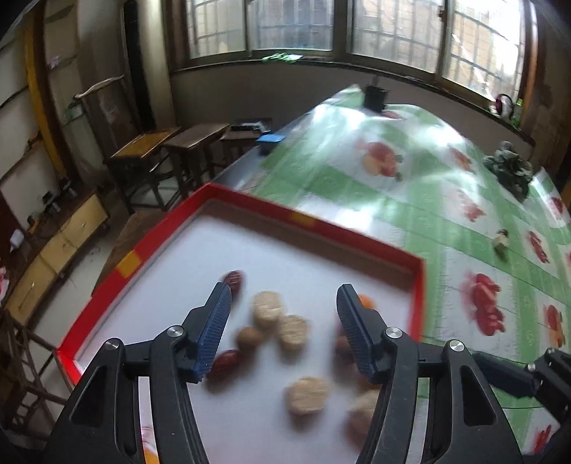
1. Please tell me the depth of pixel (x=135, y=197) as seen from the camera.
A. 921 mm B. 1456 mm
B
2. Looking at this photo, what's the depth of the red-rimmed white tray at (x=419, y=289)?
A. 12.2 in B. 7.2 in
B
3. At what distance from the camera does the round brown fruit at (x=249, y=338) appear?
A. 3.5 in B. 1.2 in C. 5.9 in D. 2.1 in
C
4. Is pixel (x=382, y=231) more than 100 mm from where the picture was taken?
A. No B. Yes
B
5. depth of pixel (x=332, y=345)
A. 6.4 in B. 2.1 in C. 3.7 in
A
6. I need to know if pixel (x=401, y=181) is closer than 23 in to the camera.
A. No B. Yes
B
